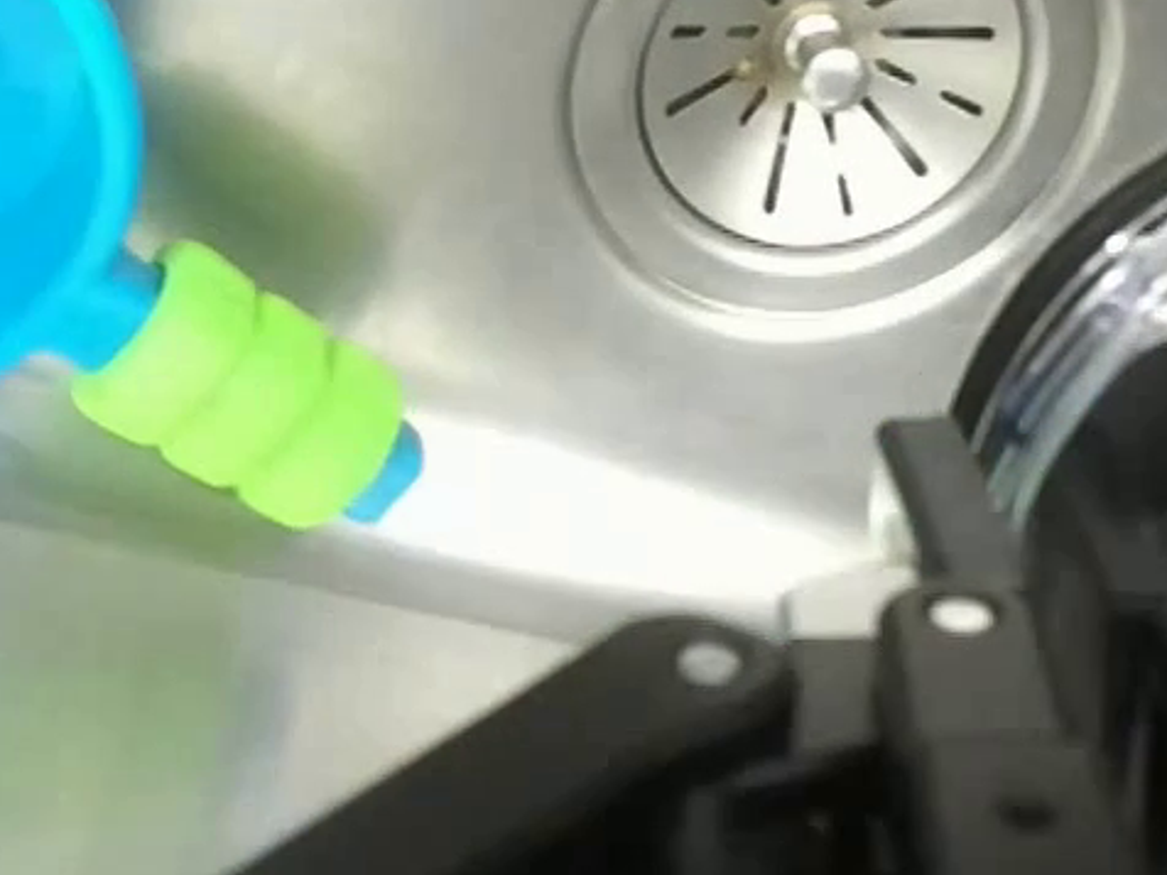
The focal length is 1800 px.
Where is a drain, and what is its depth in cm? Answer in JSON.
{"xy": [844, 18], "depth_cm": 35.8}
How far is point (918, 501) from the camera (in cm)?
15.4
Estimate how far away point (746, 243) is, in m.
0.387
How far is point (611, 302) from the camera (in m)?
0.391
